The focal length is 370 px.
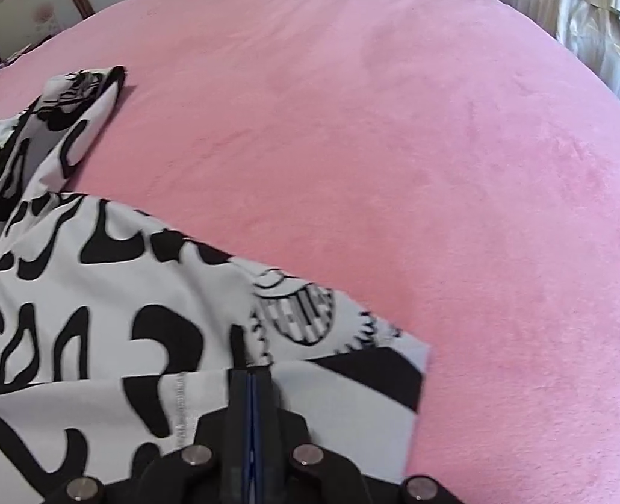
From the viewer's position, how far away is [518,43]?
11.20 inches

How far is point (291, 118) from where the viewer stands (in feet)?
0.80

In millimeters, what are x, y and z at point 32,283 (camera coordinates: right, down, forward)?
(-170, 17, 180)

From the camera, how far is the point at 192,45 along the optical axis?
39.1 centimetres

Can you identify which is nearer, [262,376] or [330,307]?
[262,376]

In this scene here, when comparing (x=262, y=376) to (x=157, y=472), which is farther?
(x=262, y=376)

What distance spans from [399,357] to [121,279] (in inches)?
5.36

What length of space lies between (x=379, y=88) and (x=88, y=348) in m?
0.25

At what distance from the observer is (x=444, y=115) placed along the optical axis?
22.1cm

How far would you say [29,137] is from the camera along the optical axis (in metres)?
0.24

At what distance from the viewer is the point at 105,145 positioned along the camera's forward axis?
10.68 inches

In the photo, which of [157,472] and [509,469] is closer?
[157,472]

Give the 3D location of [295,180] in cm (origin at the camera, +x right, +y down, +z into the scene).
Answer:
(-0.7, -4.0, 20.4)

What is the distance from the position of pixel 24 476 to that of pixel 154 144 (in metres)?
0.24

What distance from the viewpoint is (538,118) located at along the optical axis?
0.696 feet

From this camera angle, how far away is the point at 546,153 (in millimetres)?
192

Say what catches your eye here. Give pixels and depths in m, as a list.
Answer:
- pink bed (461, 171): 0.190 m

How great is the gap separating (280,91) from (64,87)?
201 millimetres
